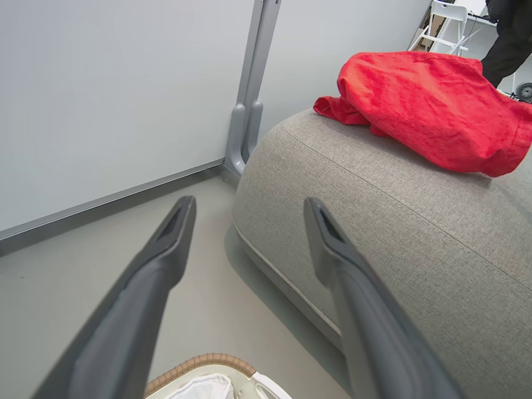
* **the red fabric tip-to-tip length:** 24 cm
* **range to the red fabric:** 33 cm
